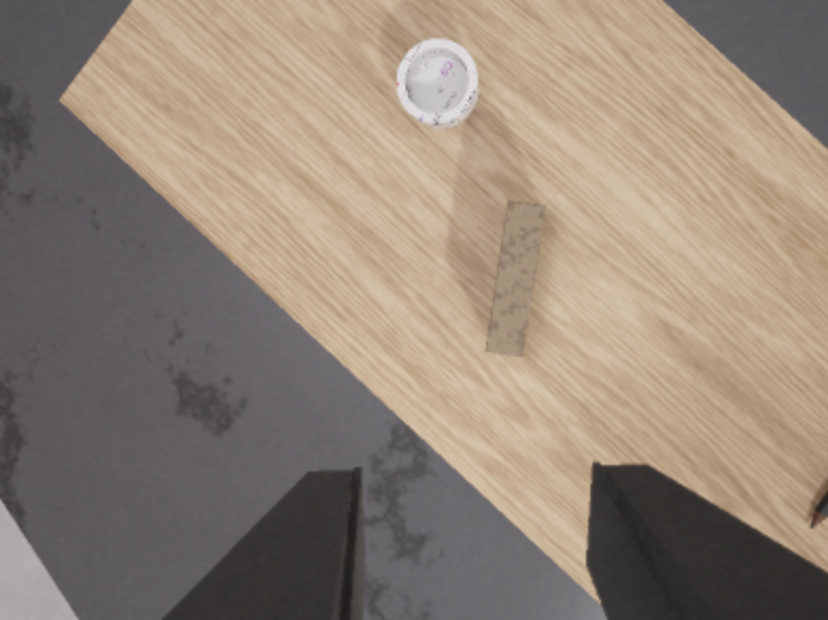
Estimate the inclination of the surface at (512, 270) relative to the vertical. 90°.
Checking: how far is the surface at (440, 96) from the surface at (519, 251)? 103 mm.
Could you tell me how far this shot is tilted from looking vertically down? 9°.
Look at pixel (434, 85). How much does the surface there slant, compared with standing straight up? 90°.
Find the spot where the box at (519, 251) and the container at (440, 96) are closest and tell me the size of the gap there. 52 mm.
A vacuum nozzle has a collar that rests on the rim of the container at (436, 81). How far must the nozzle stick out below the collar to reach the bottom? 18 mm.
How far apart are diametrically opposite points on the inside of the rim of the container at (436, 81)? 33 mm.
